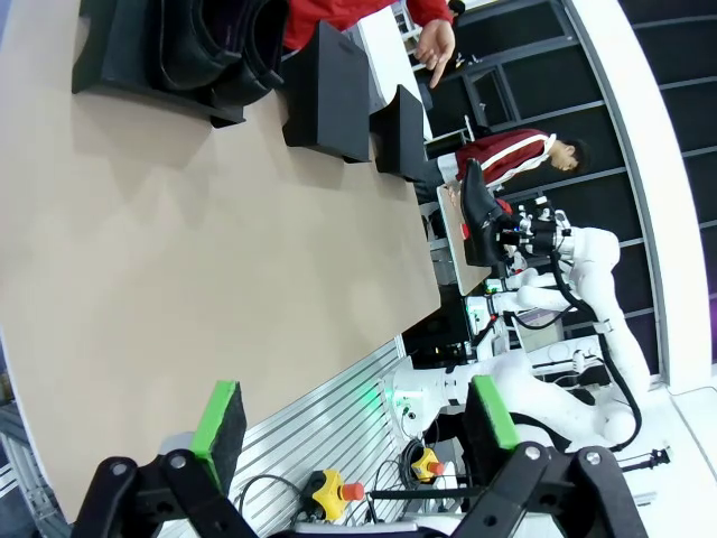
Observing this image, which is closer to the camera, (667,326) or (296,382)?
(296,382)

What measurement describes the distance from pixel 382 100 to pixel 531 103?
3614mm

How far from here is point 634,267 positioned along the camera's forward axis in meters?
3.57

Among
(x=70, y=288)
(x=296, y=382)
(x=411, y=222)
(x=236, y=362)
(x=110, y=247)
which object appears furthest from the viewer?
(x=411, y=222)

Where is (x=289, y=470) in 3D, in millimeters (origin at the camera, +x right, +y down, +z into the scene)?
(-129, 368, 702)

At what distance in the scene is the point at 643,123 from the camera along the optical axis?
3218 millimetres

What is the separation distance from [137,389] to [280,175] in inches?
16.41

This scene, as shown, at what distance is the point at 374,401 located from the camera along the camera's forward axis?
104.4cm

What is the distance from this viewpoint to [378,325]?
2.778ft

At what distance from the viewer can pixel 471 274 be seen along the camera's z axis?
91.01 inches

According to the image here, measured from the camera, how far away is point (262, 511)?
61.0cm

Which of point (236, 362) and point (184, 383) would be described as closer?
point (184, 383)

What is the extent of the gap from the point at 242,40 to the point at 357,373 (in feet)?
2.68

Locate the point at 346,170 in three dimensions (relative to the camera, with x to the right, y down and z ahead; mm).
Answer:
(-24, -228, 872)

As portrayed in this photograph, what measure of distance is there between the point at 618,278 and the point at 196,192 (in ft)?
14.30

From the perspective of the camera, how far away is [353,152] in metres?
0.77

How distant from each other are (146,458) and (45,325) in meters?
0.16

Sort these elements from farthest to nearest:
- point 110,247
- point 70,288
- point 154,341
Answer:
point 154,341 > point 110,247 > point 70,288

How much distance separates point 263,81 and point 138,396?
13.75 inches

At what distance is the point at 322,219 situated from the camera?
0.74m

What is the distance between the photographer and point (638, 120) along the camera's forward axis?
3241 millimetres

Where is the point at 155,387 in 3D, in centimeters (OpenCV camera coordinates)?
(-20.5, 11.3, 36.6)

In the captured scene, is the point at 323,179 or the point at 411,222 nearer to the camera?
the point at 323,179
